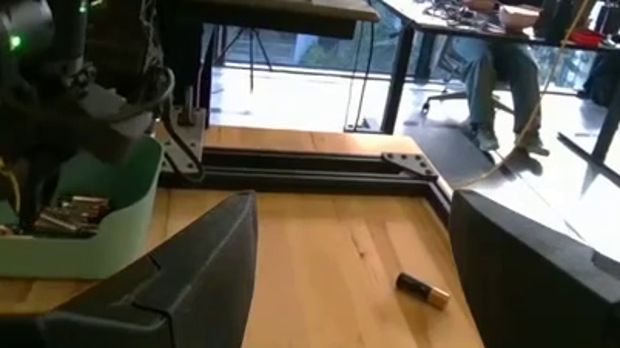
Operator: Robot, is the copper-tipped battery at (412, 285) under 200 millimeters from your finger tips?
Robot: No.
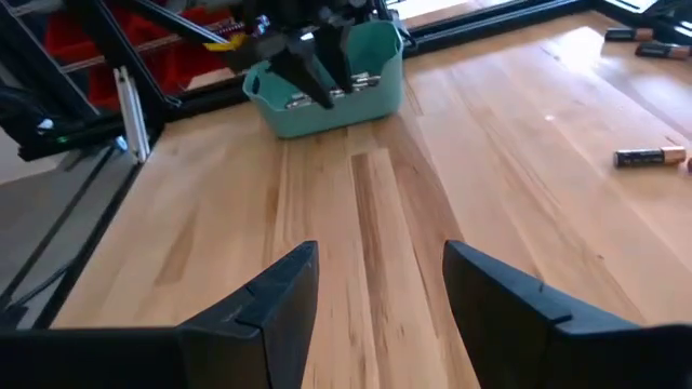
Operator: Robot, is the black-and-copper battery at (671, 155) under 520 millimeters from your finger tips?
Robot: Yes.
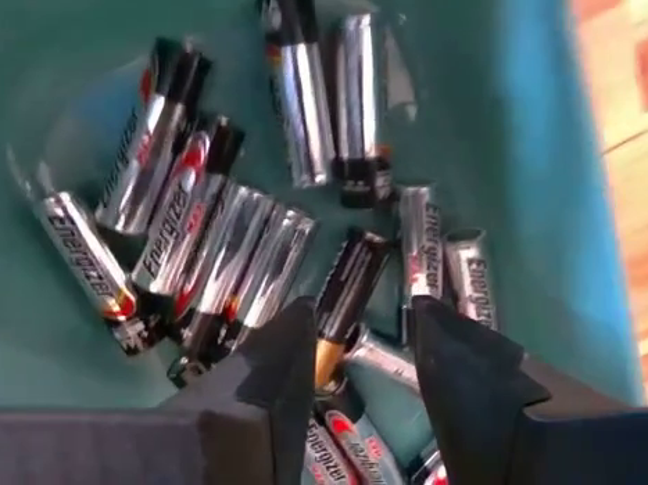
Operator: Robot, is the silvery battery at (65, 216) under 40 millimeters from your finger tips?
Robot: No.
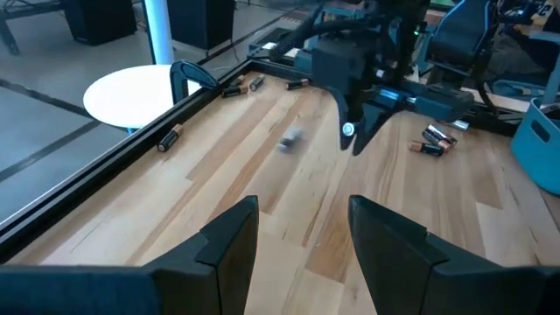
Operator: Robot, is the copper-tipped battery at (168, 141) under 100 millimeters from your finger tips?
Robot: No.
